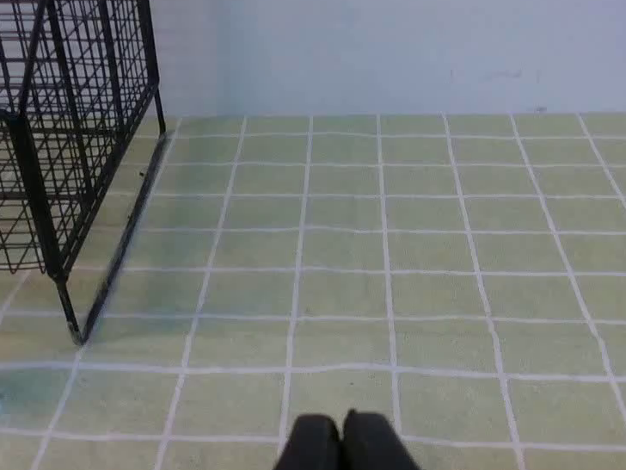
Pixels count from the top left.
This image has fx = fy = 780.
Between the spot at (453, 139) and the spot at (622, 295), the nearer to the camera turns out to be the spot at (622, 295).
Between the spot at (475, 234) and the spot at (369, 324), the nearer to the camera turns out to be the spot at (369, 324).
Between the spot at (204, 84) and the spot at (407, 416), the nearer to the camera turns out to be the spot at (407, 416).
